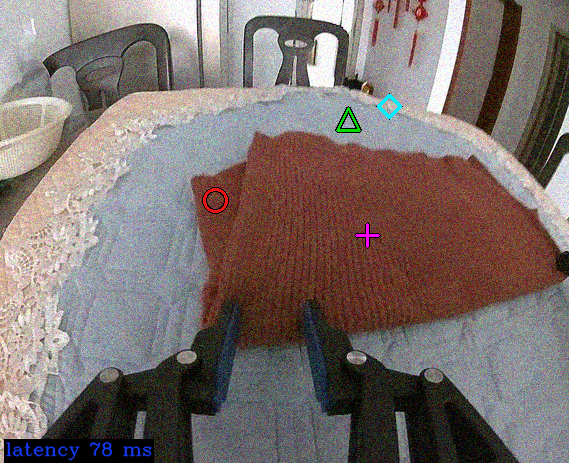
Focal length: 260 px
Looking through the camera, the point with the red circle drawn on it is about 17.6cm away.
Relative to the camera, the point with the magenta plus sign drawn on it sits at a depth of 16.0cm.
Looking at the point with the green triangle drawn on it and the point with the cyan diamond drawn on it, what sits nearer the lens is the point with the green triangle drawn on it.
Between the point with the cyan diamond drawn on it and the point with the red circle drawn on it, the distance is 42.6cm.
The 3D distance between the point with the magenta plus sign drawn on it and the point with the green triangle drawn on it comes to 24.9cm.
